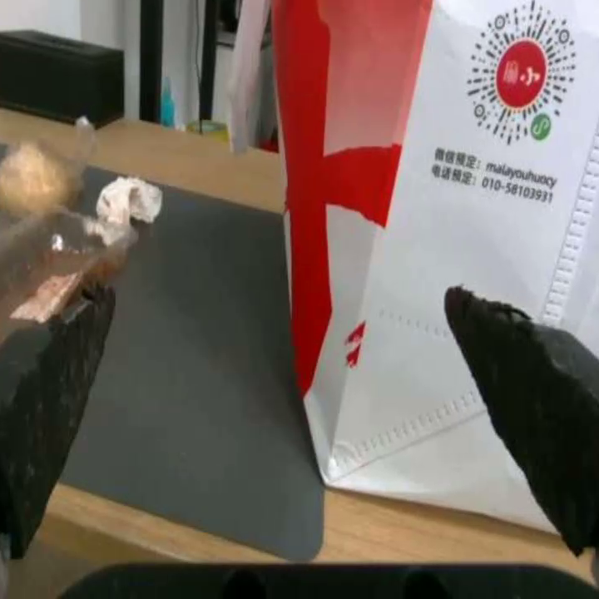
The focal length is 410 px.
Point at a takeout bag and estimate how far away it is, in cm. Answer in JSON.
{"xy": [463, 249], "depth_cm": 20.9}
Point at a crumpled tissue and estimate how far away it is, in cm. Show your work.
Location: (129, 200)
Opposite edges: (98, 198), (161, 203)
Apparent size = √((161 - 98)² + (203 - 198)²) = 63 px
Physical size ≈ 7.5 cm
Depth = focal length × physical size / apparent size = 410 × 7.5 / 63 = 48.8 cm
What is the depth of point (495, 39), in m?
0.181
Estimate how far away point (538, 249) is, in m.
0.202
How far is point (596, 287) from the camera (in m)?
0.203
